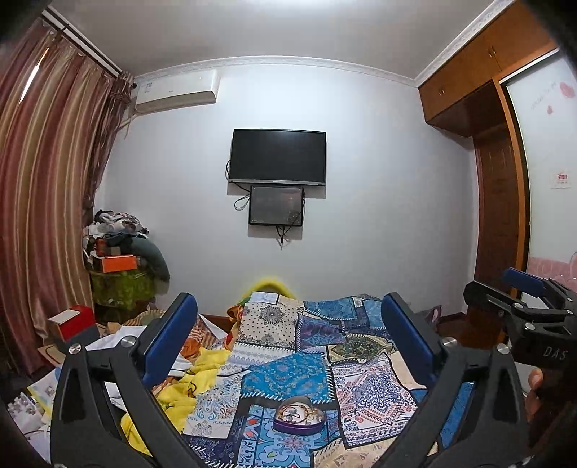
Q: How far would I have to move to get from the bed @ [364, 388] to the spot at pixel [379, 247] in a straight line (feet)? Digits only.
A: 4.9
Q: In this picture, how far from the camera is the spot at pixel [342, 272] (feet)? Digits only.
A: 5.7
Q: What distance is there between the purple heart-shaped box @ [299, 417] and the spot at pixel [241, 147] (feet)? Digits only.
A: 5.5
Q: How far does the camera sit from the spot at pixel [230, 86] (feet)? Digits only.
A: 5.4
